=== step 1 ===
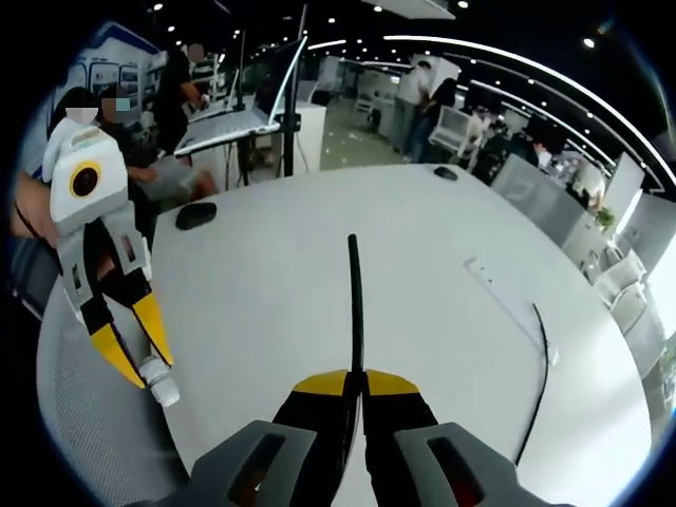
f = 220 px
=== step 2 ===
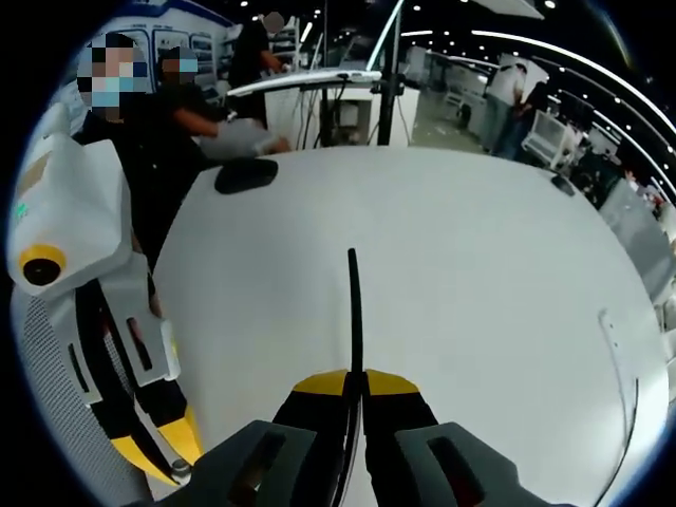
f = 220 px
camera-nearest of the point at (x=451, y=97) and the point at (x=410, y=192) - the point at (x=410, y=192)
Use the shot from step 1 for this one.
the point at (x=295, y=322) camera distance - 29 centimeters
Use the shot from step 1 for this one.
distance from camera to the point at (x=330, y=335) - 29 centimeters
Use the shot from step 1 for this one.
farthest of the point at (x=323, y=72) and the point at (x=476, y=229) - the point at (x=323, y=72)
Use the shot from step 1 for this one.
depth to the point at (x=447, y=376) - 26 centimeters
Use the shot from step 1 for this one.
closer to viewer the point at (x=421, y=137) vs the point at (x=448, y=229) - the point at (x=448, y=229)
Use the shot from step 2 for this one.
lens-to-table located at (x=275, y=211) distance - 26 centimeters
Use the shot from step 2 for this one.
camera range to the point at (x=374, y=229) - 24 centimeters
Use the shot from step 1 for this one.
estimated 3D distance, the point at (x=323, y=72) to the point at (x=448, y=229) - 483 centimeters
